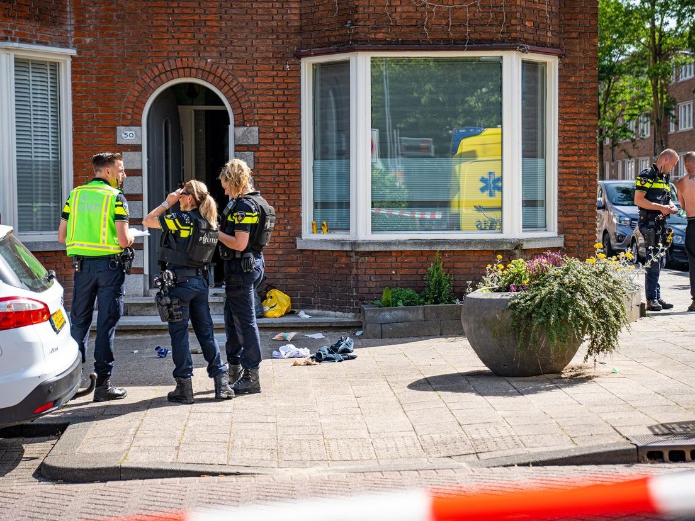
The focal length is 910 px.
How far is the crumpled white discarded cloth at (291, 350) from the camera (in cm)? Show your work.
Opposite edges: (272, 351), (310, 351)
Actual span ≈ 39.7 cm
Apparent span = 310 - 272 = 38 px
Depth = focal length * actual span / apparent span = 910 * 39.7 / 38 = 950.7 cm
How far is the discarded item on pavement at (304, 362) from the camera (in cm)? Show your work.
Opposite edges: (292, 363), (317, 362)
Actual span ≈ 25.5 cm
Apparent span = sqrt((317 - 292)^2 + (363 - 362)^2) = 25 px
Depth = focal length * actual span / apparent span = 910 * 25.5 / 25 = 928.2 cm
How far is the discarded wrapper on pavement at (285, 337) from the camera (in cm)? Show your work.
Opposite edges: (271, 339), (297, 332)
Actual span ≈ 30.8 cm
Apparent span = sqrt((297 - 271)^2 + (339 - 332)^2) = 27 px
Depth = focal length * actual span / apparent span = 910 * 30.8 / 27 = 1038.1 cm
